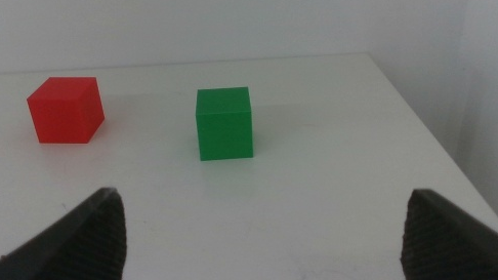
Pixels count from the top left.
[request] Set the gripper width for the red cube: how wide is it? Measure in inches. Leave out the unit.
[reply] 2.9
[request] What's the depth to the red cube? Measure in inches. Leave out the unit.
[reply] 18.2
